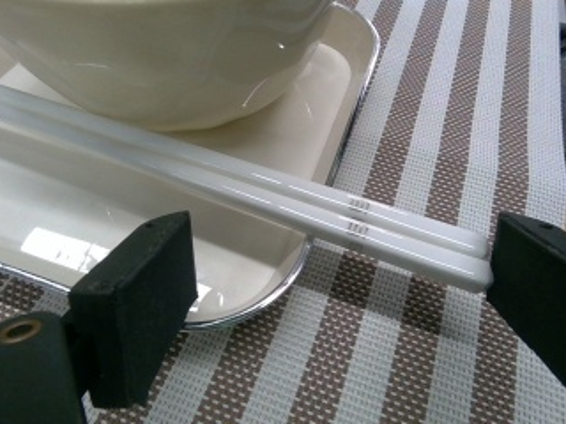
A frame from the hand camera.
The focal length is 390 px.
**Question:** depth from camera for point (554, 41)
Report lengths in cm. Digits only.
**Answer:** 18.2

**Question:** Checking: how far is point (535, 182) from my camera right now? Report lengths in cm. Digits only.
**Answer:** 13.5

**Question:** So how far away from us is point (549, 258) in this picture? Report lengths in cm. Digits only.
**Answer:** 6.9

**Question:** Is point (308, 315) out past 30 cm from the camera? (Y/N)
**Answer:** N

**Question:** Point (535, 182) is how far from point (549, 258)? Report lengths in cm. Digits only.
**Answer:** 8.0

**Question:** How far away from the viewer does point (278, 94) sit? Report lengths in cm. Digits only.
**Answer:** 13.0

